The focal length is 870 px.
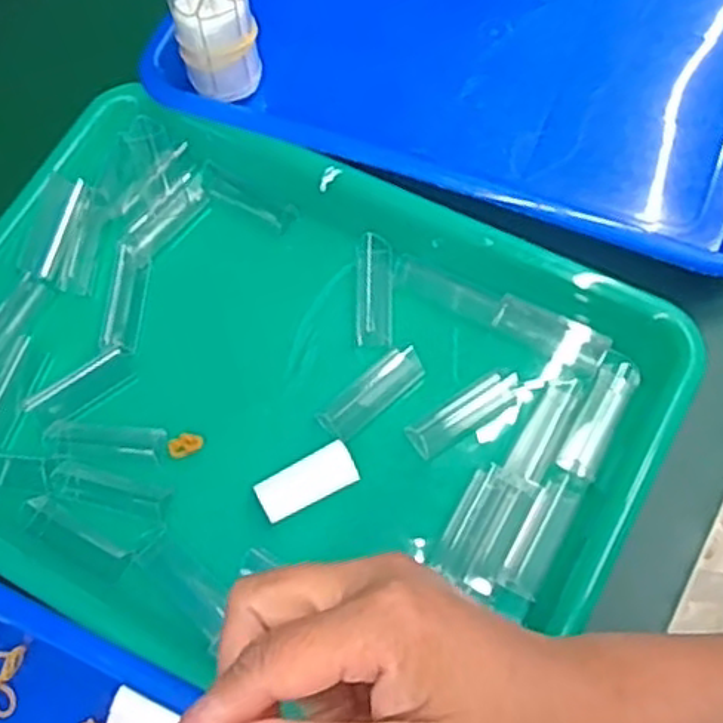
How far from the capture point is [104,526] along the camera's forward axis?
1.269 ft

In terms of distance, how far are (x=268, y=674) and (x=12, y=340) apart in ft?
0.854

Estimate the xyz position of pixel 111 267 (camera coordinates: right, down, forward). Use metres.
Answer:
(-0.129, -0.048, 0.446)

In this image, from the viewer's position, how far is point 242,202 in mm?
456

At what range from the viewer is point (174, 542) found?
0.383 m

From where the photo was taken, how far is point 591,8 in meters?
0.502

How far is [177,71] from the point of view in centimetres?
47.0

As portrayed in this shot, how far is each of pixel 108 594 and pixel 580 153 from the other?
0.323m

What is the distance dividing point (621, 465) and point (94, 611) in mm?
241

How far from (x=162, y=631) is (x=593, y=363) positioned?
8.91 inches

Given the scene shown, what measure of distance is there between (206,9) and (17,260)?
0.156m

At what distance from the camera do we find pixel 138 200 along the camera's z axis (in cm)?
45.3

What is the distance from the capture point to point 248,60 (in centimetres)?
47.2

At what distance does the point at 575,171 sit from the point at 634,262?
0.066 meters

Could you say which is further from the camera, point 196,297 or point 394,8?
point 394,8

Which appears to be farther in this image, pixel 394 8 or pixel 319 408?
pixel 394 8

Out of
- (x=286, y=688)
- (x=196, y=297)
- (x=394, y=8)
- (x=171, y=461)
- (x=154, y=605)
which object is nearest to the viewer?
(x=286, y=688)

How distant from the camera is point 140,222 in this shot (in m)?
0.451

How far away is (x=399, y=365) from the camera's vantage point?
416 millimetres

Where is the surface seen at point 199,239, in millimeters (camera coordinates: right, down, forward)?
(-85, -63, 453)

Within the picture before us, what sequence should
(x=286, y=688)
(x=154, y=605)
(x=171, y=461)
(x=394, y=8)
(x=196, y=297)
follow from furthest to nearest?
(x=394, y=8) > (x=196, y=297) > (x=171, y=461) > (x=154, y=605) > (x=286, y=688)

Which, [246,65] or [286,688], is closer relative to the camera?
[286,688]

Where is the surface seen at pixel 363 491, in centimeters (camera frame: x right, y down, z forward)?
(0.1, 6.0, 39.6)
